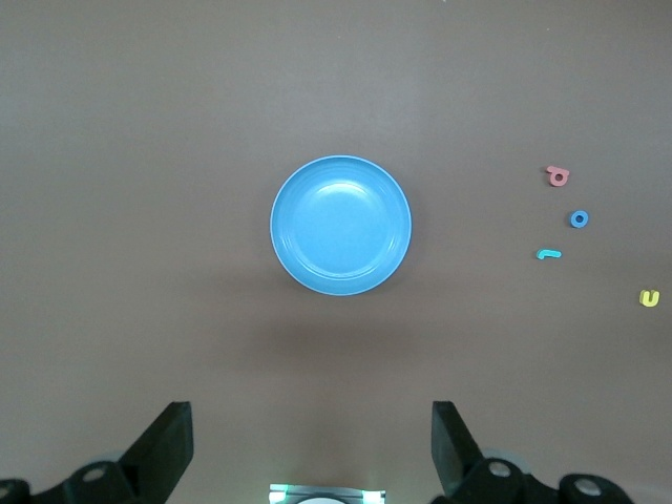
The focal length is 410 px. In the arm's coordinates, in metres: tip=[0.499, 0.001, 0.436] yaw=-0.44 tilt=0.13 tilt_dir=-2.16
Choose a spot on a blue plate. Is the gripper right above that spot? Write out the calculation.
Blue plate: pixel (340, 225)
Going straight down, the gripper lands at: (338, 233)
Offset right in the image: about 0.004 m
Offset up in the image: about 0.012 m
Image right, in the arm's axes = (cos(yaw), sin(yaw)) = (cos(-0.44), sin(-0.44)) = (0.905, -0.426)
Image up, in the arm's axes = (-sin(yaw), cos(yaw)) = (0.426, 0.905)
Move = offset right * image right + offset up * image up = 0.004 * (0.905, -0.426) + 0.012 * (0.426, 0.905) = (0.009, 0.009) m
Goal = tip + move = (0.499, 0.001) + (0.009, 0.009) = (0.508, 0.010) m
Distance to move = sqrt(0.009^2 + 0.009^2) = 0.013 m
Lined up (within 0.02 m)? 0.013 < 0.02, so yes
